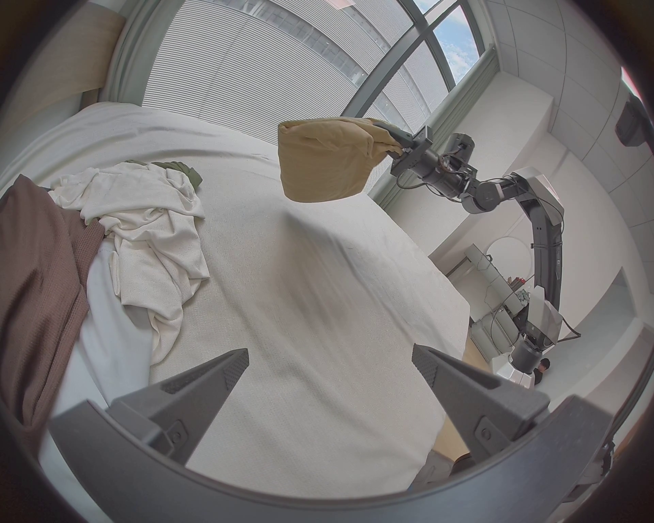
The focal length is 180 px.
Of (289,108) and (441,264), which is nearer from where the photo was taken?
(289,108)

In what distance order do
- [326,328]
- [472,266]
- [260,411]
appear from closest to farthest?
1. [260,411]
2. [326,328]
3. [472,266]

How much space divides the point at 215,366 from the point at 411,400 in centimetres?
31.2

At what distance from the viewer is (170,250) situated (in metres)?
0.156

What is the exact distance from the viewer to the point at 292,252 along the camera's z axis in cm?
33.1

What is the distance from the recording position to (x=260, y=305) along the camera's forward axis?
22.0 cm

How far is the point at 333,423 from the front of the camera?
155mm

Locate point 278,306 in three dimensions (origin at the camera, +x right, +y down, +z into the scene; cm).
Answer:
(-6.6, 6.2, 23.5)

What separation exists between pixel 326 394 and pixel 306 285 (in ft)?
0.555

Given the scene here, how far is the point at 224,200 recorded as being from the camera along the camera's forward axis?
1.040 ft

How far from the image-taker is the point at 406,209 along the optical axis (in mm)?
1949

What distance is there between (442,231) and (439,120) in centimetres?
119.6

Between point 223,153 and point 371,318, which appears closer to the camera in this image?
point 371,318

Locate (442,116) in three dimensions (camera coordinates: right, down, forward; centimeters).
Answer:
(118.9, -148.4, 126.4)

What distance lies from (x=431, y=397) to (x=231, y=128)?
4.867ft

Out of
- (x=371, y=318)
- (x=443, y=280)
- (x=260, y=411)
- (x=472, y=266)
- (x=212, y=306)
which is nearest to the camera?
(x=260, y=411)

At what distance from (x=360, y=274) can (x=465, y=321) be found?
0.668m

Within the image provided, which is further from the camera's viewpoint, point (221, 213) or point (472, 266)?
point (472, 266)

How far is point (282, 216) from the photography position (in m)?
0.397

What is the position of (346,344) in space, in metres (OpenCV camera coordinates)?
(0.031, 0.126, 0.251)

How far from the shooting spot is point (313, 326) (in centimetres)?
24.4

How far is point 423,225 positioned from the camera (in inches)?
72.92

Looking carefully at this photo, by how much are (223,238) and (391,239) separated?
0.711 meters
